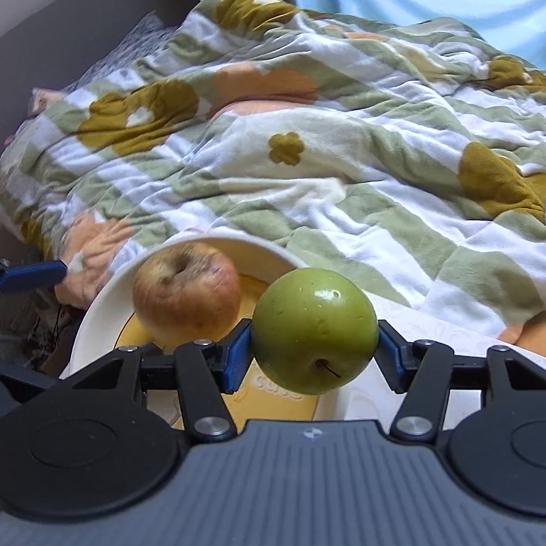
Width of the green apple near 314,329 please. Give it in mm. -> The green apple near 314,329: about 47 millimeters.
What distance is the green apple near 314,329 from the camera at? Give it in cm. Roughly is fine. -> 11 centimeters from the camera.
